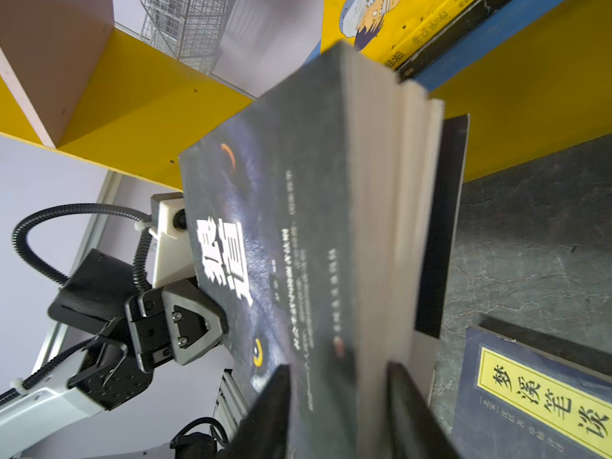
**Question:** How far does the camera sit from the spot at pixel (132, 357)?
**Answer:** Maybe 13.3 inches.

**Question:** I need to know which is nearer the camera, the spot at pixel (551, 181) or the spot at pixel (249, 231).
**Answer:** The nearer one is the spot at pixel (249, 231).

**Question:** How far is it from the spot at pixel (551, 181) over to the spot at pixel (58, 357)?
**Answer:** Approximately 20.9 inches.

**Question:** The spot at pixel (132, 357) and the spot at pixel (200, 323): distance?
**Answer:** They're about 5.1 inches apart.

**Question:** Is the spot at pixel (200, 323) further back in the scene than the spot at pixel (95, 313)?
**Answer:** No

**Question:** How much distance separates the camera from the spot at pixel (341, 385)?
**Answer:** That's 3.6 inches.

